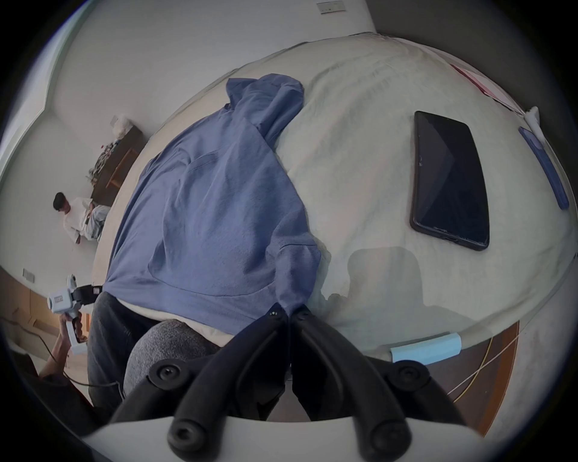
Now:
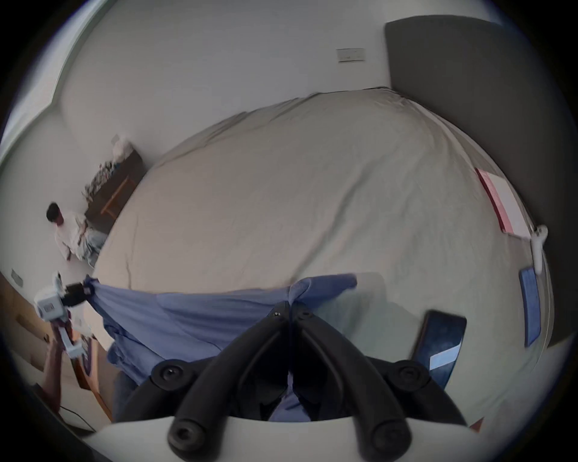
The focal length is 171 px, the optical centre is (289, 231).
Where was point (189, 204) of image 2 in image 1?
[186, 128]
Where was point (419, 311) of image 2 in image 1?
[407, 114]
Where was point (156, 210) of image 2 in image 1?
[157, 151]
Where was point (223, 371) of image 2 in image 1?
on the gripper
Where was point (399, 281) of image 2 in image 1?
[376, 98]
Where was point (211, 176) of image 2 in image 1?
[206, 107]
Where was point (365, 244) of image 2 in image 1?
[338, 88]
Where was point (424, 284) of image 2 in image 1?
[404, 100]
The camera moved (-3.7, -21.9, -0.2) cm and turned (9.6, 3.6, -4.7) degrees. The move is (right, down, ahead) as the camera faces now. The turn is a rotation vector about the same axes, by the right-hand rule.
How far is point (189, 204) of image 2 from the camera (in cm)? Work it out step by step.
Same point in image 1: (186, 128)
Lens distortion: too large to triangulate
Depth by eye ≈ 49.1 cm
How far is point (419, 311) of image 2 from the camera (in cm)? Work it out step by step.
Same point in image 1: (407, 114)
Lens distortion: too large to triangulate
Depth by eye ≈ 17.8 cm
